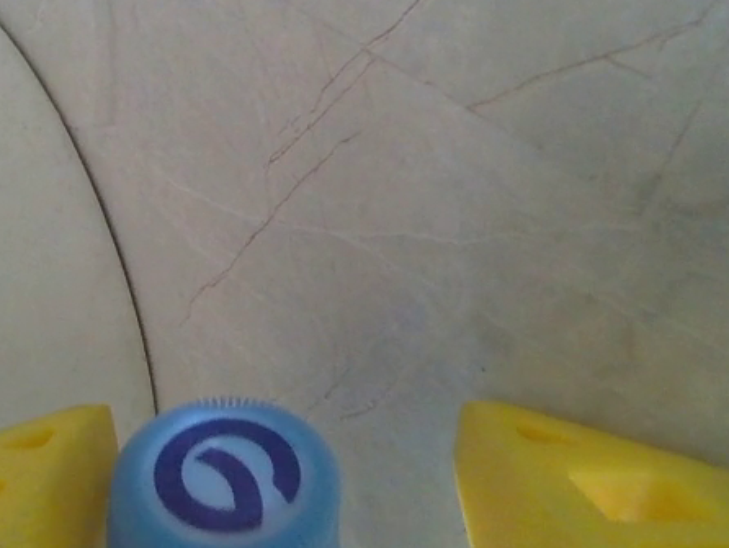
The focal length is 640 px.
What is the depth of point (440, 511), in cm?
10.6
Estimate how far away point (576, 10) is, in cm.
7.1
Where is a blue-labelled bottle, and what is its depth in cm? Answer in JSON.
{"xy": [224, 486], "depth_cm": 8.0}
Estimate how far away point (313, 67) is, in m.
0.100
